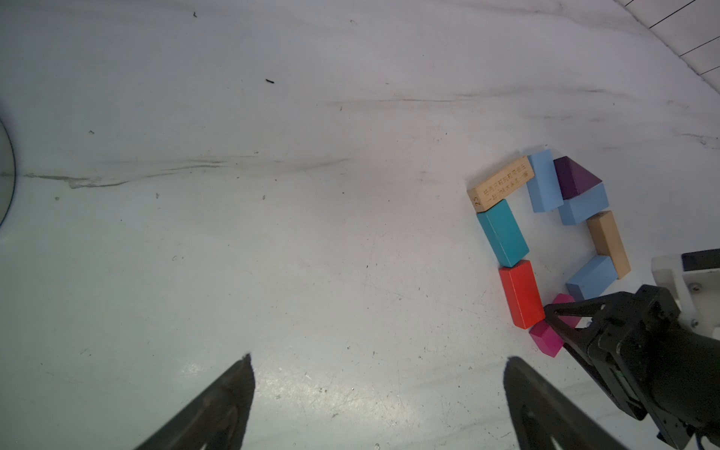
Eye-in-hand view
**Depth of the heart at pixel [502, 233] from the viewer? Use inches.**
9.9 inches

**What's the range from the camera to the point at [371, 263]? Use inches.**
9.0 inches

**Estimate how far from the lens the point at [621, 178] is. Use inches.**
13.0 inches

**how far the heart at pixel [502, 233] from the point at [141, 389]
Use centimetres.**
32.0 centimetres

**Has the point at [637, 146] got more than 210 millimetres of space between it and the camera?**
yes

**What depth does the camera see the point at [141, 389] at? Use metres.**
0.178 metres

